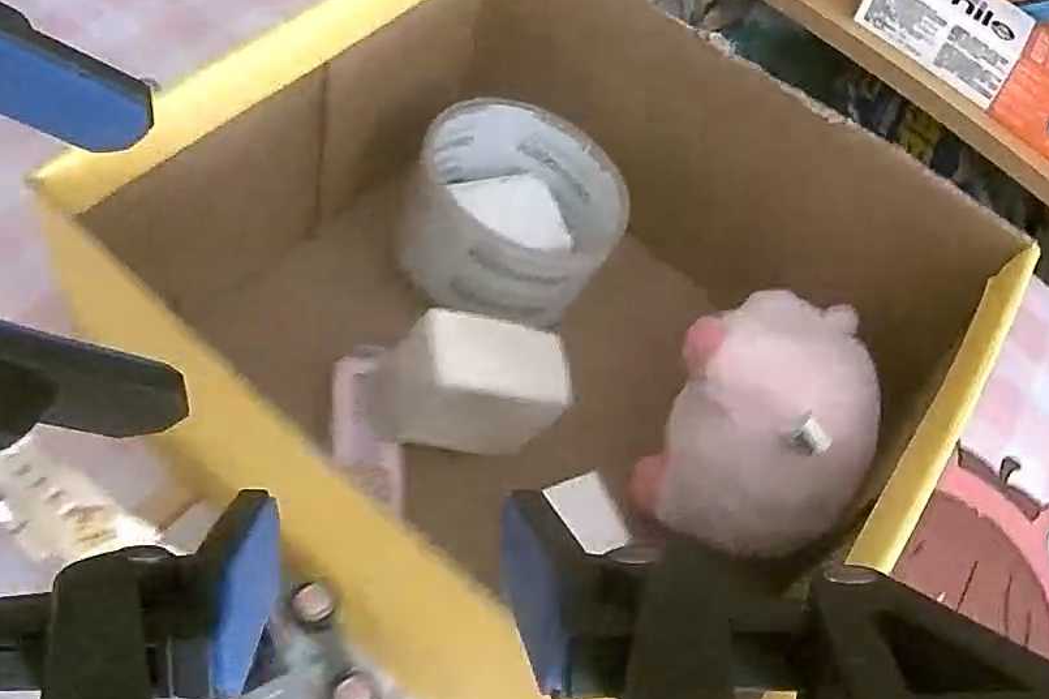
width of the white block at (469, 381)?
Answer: 0.064 meters
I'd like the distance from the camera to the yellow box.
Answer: 0.356 meters
